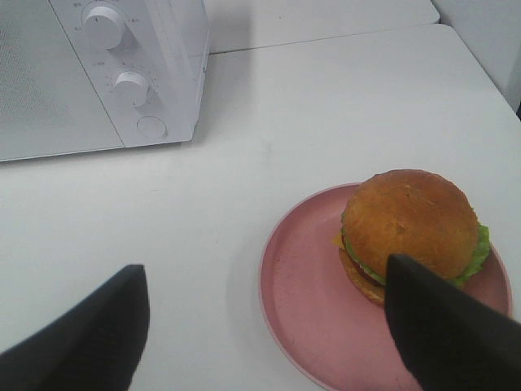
If a tape measure were stretched from the burger to the round door button at (151, 126), which way would it unroll in the image, left or right? -> Left
If the camera panned right, would the burger's distance from the centre of the view grow? -> No
In a y-up frame laid over the photo, is the y component of the offset vector from the burger toward the round door button at (151, 126) positive or negative? -> Positive
Which of the burger or the round door button at (151, 126) could the wrist camera touch with a shorter straight move? -> The burger
Which half of the photo could you skip when looking for the part of the microwave at (100, 75), right or left? -> Right
